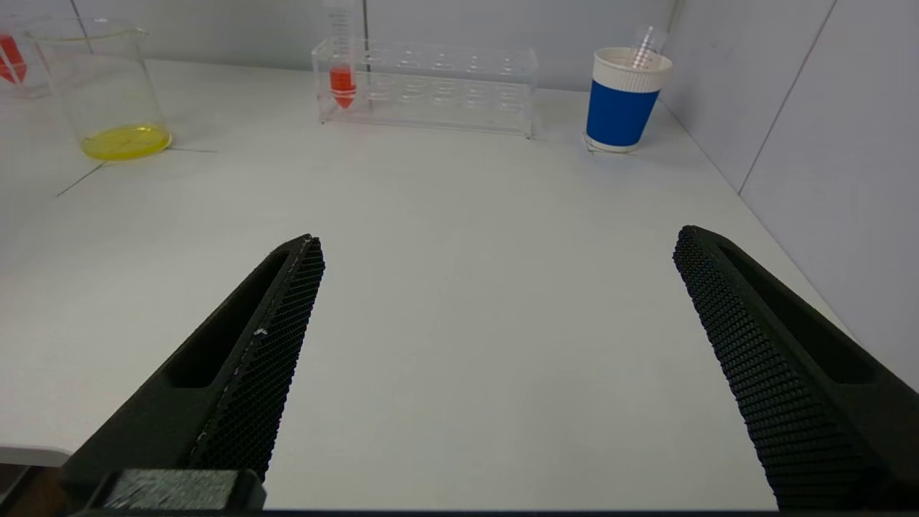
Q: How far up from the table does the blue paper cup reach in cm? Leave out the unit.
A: 9.0
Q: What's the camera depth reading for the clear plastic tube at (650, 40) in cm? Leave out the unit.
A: 62.6
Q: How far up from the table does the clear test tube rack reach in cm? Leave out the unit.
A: 3.2
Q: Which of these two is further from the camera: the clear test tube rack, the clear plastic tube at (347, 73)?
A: clear test tube rack
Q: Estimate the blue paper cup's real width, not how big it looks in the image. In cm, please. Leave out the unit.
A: 6.2
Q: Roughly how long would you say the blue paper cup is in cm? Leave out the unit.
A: 10.9
